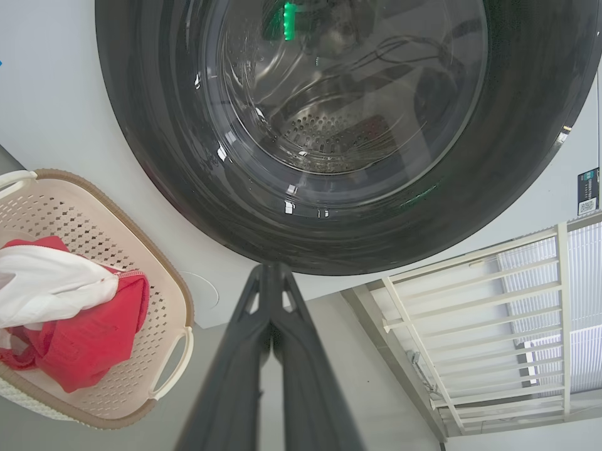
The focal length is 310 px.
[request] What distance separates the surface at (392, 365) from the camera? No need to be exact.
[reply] 1.86 m
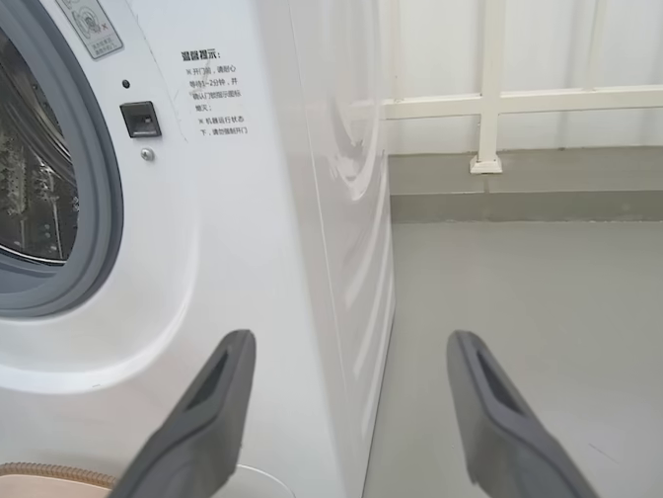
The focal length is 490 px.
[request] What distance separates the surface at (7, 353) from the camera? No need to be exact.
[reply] 0.48 m
